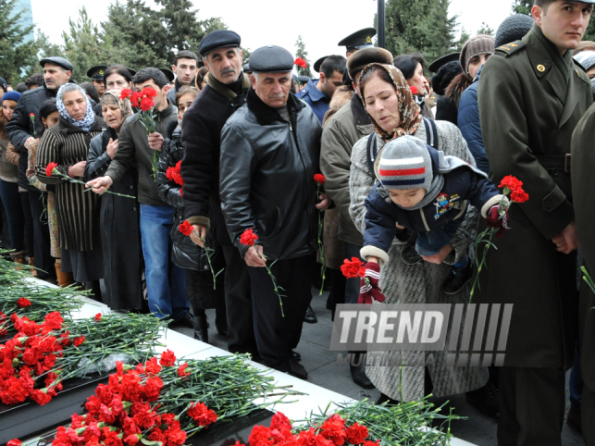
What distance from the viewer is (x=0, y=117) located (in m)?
7.10

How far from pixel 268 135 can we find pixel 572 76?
1.57m

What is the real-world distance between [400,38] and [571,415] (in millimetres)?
16964

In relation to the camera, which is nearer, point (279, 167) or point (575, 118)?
point (575, 118)

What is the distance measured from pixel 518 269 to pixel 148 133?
2.86m

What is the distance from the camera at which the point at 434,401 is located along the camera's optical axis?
9.94ft

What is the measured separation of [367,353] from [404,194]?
109 cm

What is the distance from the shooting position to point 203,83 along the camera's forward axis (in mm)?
4963

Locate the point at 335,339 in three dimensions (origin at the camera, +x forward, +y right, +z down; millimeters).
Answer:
(3762, 252, 772)

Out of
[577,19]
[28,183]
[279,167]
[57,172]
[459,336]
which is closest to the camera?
[577,19]

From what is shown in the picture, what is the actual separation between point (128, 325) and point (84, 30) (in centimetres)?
3006

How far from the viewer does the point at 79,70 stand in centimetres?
2120

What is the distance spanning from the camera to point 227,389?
208 cm

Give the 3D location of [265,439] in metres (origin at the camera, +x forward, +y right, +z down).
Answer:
(1.59, -0.09, 0.61)

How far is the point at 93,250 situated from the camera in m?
5.05

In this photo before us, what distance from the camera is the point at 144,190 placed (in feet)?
14.8

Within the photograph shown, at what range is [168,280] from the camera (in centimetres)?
469

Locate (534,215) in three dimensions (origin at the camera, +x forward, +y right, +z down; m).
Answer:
(2.30, 0.96, -0.03)

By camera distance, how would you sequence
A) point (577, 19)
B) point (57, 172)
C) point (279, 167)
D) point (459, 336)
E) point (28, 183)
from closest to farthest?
point (577, 19), point (459, 336), point (279, 167), point (57, 172), point (28, 183)

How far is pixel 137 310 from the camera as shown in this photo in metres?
4.91

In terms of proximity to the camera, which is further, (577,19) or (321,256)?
(321,256)

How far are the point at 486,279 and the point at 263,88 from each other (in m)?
1.60

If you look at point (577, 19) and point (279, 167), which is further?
point (279, 167)
